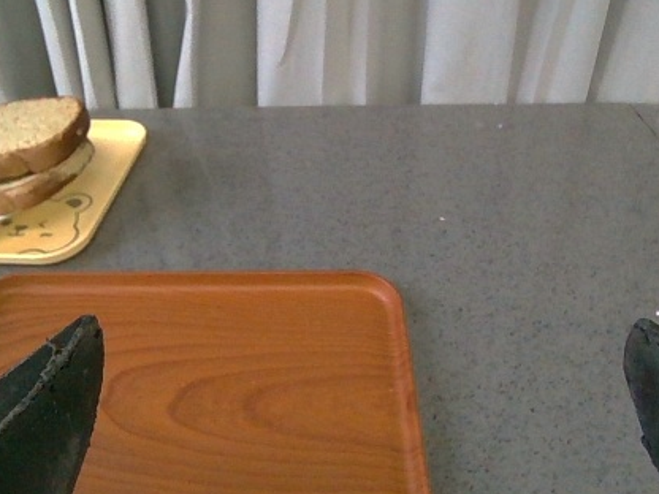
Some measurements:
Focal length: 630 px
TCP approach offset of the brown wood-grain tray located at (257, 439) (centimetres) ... 16.2
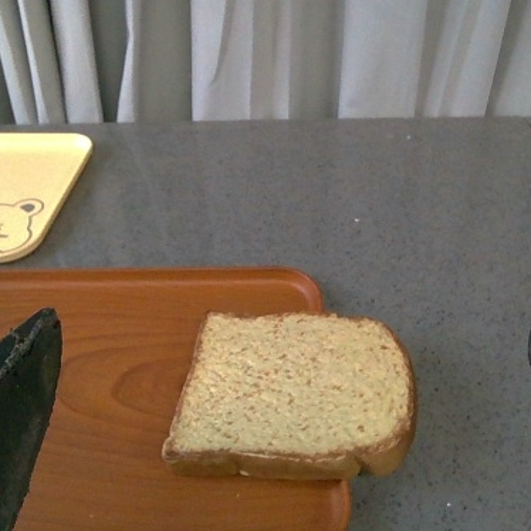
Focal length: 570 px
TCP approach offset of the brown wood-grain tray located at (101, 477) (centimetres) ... 12.4
